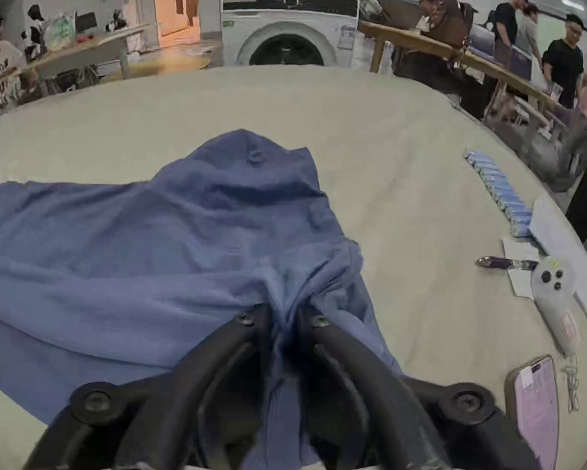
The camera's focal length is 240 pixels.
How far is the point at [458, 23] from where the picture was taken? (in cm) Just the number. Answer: 62.2
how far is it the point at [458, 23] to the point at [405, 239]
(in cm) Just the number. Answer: 118.4
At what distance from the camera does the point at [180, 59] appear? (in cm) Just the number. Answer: 129.0
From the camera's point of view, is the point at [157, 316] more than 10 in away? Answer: No.
